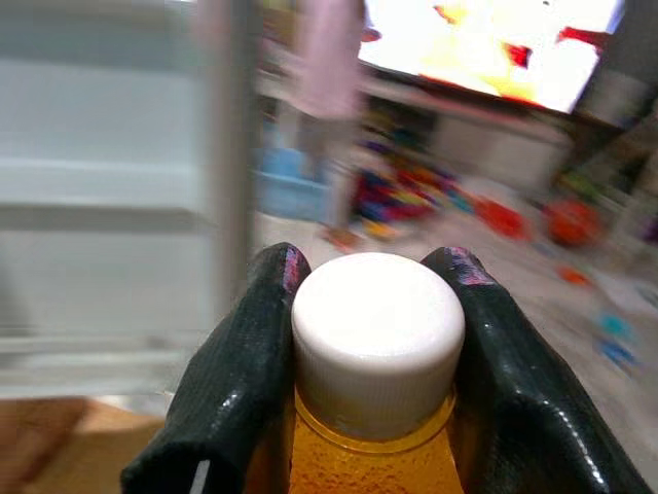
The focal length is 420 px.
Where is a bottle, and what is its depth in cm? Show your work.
Position in the image: (374, 431)
Endpoints: (297, 372), (453, 373)
Apparent size = sqrt((453 - 297)**2 + (373 - 372)**2) = 156 px
Real size ~ 2.5 cm
Depth = focal length * real size / apparent size = 420 * 2.5 / 156 = 6.7 cm
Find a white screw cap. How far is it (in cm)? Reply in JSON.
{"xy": [377, 328], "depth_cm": 6.4}
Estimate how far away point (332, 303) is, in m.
0.070
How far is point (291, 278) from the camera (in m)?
0.078
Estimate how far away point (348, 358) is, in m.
0.061
